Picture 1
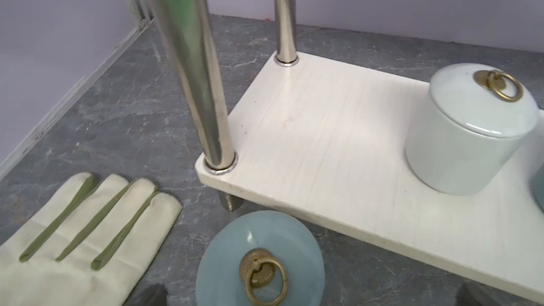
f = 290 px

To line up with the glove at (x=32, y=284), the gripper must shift left.
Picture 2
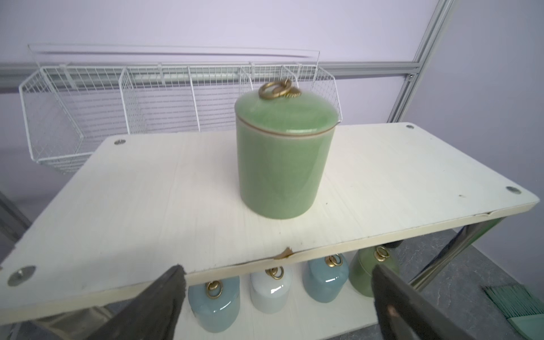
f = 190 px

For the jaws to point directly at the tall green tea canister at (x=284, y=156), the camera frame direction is up.
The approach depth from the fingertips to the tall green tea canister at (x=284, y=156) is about 0.057 metres.
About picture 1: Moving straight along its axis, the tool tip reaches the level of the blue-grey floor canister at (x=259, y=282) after 0.056 metres.
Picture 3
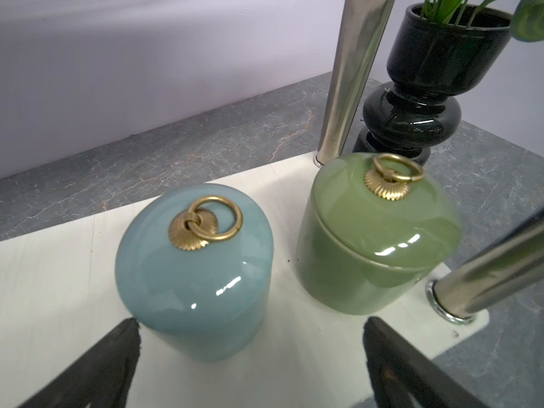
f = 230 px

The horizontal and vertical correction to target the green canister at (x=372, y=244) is 0.059 metres right and 0.022 metres up.
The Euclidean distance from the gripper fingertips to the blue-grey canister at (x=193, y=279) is 0.030 metres.
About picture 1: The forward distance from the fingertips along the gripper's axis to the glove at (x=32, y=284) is 0.102 metres.
